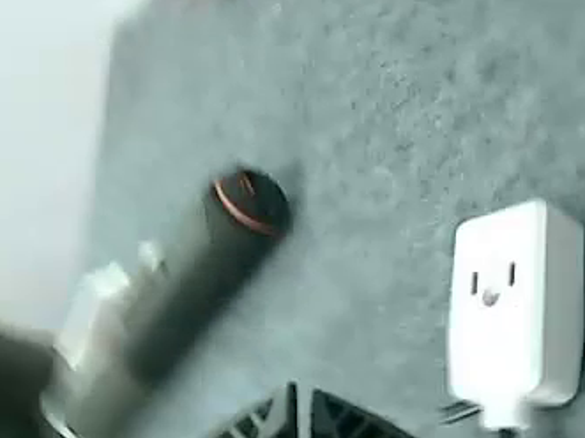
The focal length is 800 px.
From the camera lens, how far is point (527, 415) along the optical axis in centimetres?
18.5

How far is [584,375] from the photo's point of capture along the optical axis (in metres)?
0.18

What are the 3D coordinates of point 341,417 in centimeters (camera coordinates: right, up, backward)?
(0.7, -2.9, -11.6)

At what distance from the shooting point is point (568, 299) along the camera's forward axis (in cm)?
18.5

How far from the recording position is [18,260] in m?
0.90

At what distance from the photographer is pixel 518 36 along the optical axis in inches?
9.07

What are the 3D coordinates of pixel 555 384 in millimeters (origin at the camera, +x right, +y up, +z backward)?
(60, -38, -178)

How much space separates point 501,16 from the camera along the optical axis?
0.24 metres

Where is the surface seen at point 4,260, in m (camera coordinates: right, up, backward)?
(-0.310, -0.046, -0.899)

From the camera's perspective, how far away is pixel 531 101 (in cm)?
21.8

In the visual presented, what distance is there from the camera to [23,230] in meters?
0.87

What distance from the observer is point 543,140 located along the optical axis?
0.21 m
